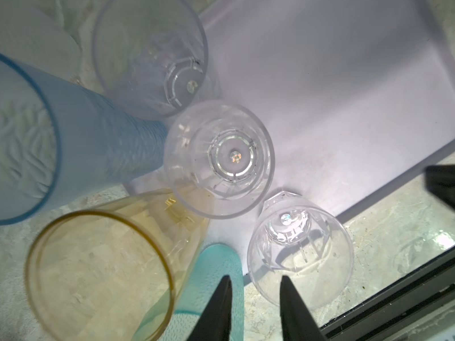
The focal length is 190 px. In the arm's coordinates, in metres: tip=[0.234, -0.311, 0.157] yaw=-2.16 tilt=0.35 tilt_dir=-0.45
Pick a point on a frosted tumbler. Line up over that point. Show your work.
Frosted tumbler: pixel (66, 146)
Where the gripper would land: (259, 203)
Offset right in the picture ≈ -0.095 m
Offset up in the picture ≈ 0.064 m
Picture right, in the arm's axes = (cos(yaw), sin(yaw)) = (cos(-2.16), sin(-2.16)) = (-0.556, -0.831)
Picture up, in the arm's axes = (-sin(yaw), cos(yaw)) = (0.831, -0.556)
Move = offset right × picture right + offset up × picture up = -0.095 × (-0.556, -0.831) + 0.064 × (0.831, -0.556) = (0.106, 0.043) m
Goal = tip + move = (0.234, -0.311) + (0.106, 0.043) = (0.340, -0.268) m
Distance to move = √(0.106² + 0.043²) = 0.114 m
Lined up to begin with (within 0.02 m)? 0.114 ≥ 0.02, so no
